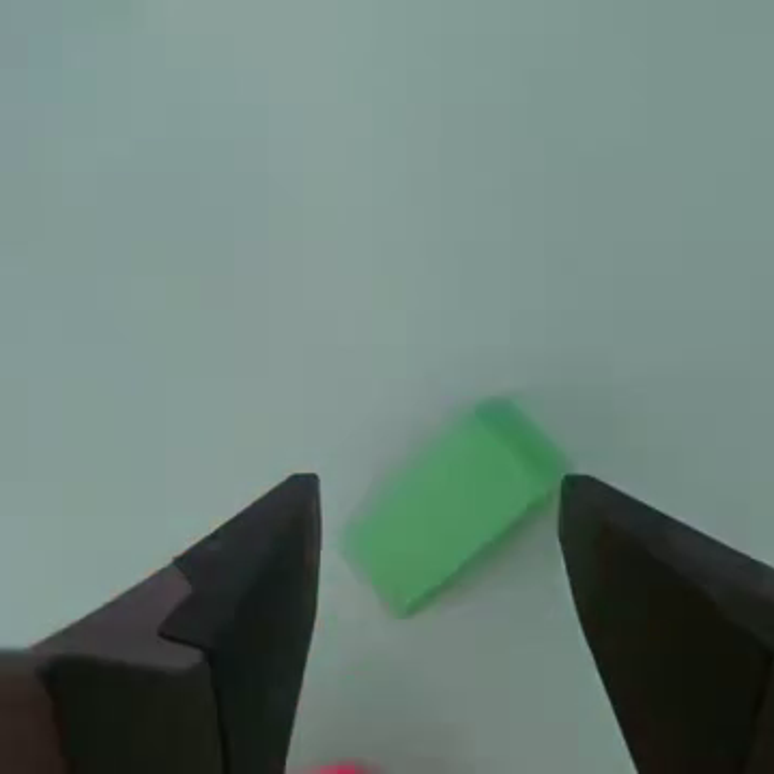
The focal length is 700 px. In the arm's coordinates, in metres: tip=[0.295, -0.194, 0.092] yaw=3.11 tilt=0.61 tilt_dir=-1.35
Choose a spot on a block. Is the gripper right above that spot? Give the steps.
Block: at (452, 502)
Going straight down, the gripper lands at: (469, 534)
Offset right in the picture ~ -0.004 m
Offset up in the picture ~ 0.008 m
Picture right, in the arm's axes = (cos(yaw), sin(yaw)) = (cos(3.11), sin(3.11)) = (-1.000, 0.032)
Picture up, in the arm's axes = (-sin(yaw), cos(yaw)) = (-0.032, -1.000)
Move = offset right * picture right + offset up * picture up = -0.004 * (-1.000, 0.032) + 0.008 * (-0.032, -1.000) = (0.004, -0.008) m
New position = tip + move = (0.295, -0.194) + (0.004, -0.008) = (0.299, -0.202) m
Length of the move = sqrt(0.004**2 + (-0.008)**2) = 0.009 m
Lined up (within 0.02 m)? 0.009 < 0.02, so yes
